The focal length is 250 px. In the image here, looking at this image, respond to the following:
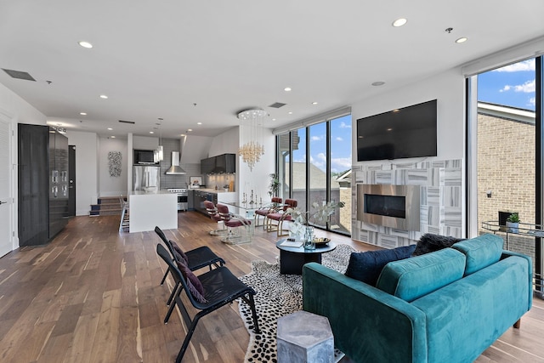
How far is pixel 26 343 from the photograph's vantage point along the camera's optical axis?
2164 mm

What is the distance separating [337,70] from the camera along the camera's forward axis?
13.1 ft

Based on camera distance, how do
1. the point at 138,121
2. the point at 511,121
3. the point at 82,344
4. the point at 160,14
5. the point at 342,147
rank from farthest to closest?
the point at 138,121, the point at 342,147, the point at 511,121, the point at 160,14, the point at 82,344

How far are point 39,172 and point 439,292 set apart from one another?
7.05m

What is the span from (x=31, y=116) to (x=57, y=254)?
351 centimetres

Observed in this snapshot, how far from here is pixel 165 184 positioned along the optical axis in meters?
11.0

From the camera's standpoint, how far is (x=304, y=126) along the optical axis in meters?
7.31

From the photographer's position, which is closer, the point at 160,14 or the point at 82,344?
the point at 82,344

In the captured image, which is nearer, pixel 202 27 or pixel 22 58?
pixel 202 27

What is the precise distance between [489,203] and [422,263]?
2.93m

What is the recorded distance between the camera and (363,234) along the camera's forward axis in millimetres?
5449

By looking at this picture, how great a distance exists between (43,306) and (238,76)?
13.0 ft

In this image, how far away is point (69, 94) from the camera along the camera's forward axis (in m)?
5.00

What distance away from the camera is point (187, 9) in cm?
250

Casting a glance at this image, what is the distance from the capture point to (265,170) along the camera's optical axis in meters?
8.53

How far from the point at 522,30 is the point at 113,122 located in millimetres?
9058

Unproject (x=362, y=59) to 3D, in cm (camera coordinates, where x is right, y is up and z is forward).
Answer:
(130, 175, 361)

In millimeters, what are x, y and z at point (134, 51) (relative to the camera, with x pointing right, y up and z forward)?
(-1819, 1723, 3326)

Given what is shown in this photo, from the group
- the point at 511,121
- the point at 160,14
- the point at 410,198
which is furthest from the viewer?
the point at 410,198

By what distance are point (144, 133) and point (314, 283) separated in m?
9.49

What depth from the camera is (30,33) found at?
2.90 metres

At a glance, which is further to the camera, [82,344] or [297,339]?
[82,344]

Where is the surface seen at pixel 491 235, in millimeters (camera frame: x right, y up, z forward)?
(2113, -523, 2414)
